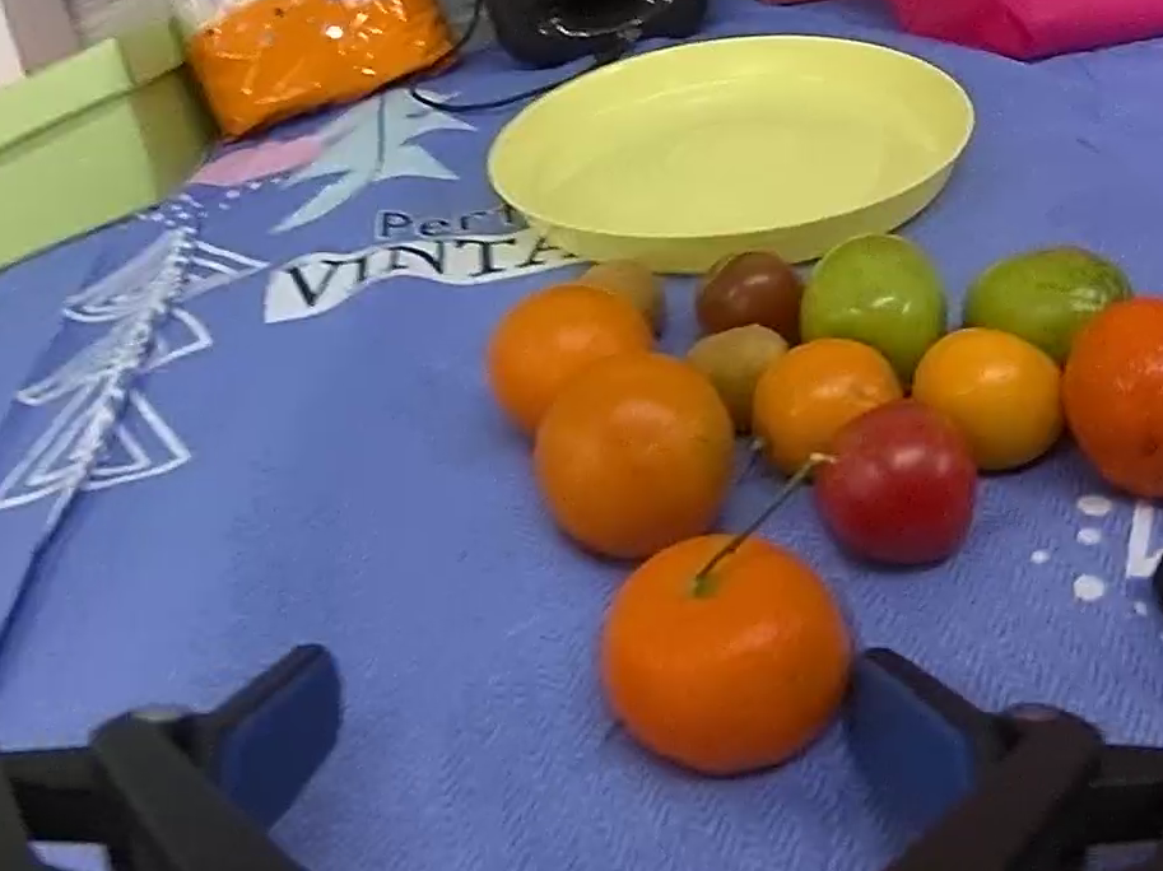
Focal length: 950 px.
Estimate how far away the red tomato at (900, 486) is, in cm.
18.8
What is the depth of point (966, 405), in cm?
18.9
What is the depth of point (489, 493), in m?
0.230
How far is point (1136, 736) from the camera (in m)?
0.132
